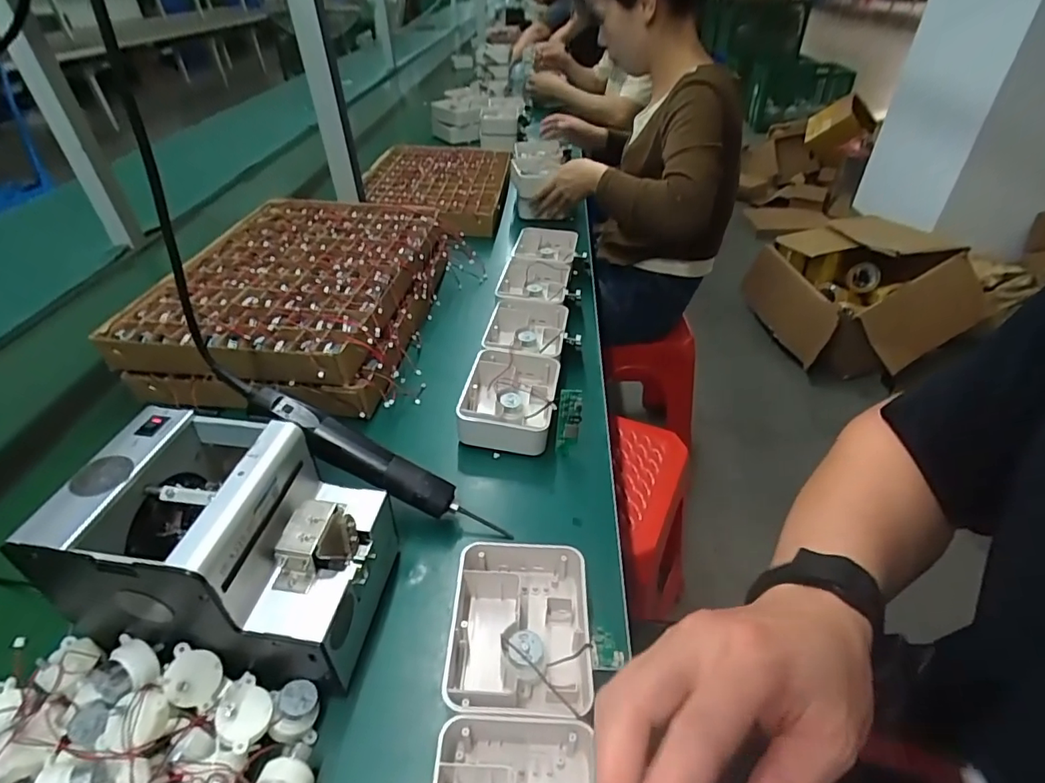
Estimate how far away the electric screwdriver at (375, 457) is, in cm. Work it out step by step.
Edge pixels: (270, 407), (507, 538)
True size across the line of sight ≈ 24.6 cm
Size in pixels = √((507 - 270)² + (538 - 407)²) = 271 px
Focal length ≈ 530 px
Distance from the camera = focal length · true size / size in pixels = 530 · 24.6 / 271 = 48.1 cm
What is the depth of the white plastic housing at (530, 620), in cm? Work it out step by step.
Edge pixels: (517, 542), (518, 716)
True size across the line of sight ≈ 13.0 cm
Size in pixels = √((518 - 517)² + (716 - 542)²) = 174 px
Distance from the camera = focal length · true size / size in pixels = 530 · 13.0 / 174 = 39.6 cm
